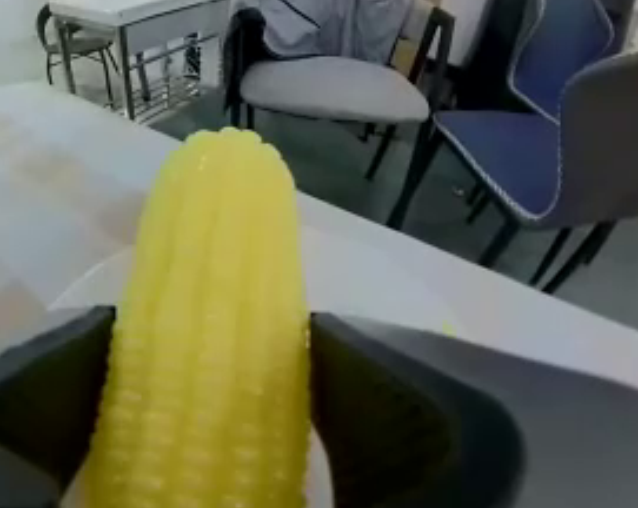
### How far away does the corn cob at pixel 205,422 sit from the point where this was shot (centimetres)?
7.5

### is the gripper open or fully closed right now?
It's partly open, with its jaws on either side of a corn cob.

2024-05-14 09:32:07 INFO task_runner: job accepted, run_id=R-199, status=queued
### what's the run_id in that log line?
R-199

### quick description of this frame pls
A yellow corn cob sits between two dark gripper jaws over a pale table, with several chairs and another table in the background.

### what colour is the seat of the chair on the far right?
The seat of that chair is blue.

